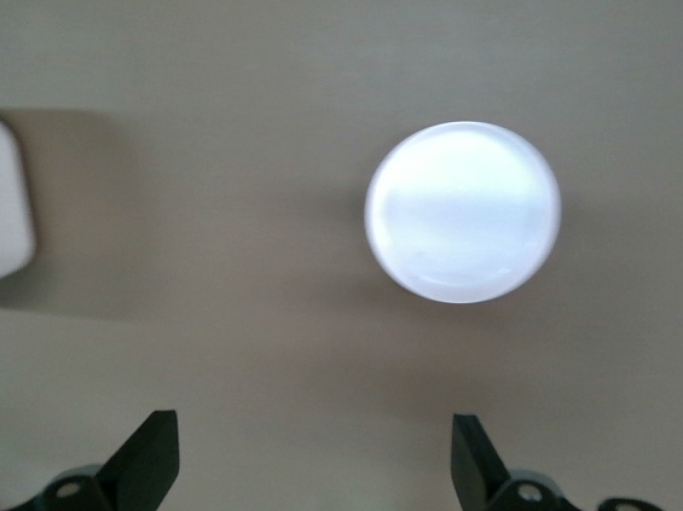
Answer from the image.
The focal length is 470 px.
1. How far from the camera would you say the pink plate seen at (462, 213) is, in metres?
0.475 m
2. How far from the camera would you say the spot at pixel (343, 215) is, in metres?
0.507 m
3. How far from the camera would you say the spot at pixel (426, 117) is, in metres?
0.466 m
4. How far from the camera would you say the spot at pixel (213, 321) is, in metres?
0.569 m
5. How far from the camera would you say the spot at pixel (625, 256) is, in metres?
0.460 m
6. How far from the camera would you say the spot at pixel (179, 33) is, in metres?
0.493 m
